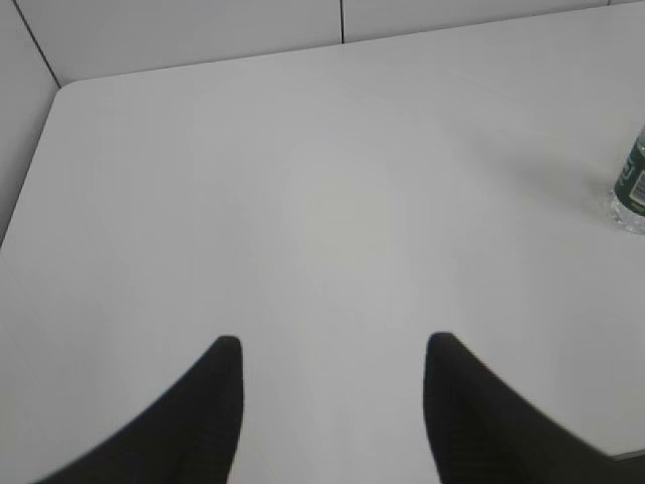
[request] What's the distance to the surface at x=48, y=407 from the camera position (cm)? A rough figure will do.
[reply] 38
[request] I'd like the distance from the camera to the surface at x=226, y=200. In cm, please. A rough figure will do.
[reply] 51
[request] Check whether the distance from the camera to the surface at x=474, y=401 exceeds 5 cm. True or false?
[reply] True.
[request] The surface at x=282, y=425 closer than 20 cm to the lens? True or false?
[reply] False.
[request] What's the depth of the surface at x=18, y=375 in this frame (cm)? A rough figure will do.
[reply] 40
